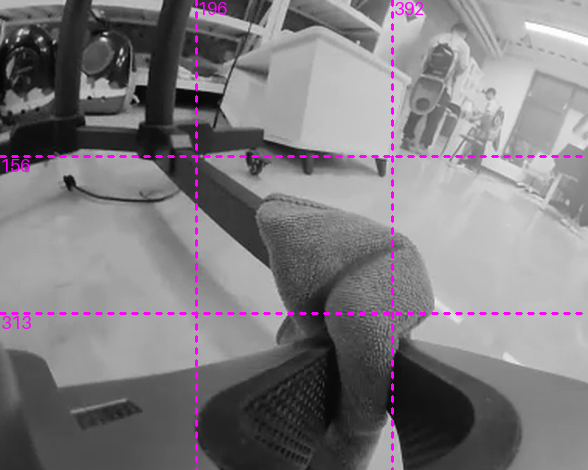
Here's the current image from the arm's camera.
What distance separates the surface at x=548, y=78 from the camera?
2328mm
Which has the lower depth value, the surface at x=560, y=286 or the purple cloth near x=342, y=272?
The purple cloth near x=342, y=272
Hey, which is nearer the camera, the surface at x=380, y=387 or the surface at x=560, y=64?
The surface at x=380, y=387
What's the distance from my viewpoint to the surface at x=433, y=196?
866mm
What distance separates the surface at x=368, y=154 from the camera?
844mm
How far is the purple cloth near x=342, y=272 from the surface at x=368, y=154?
858mm
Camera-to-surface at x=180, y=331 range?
241mm
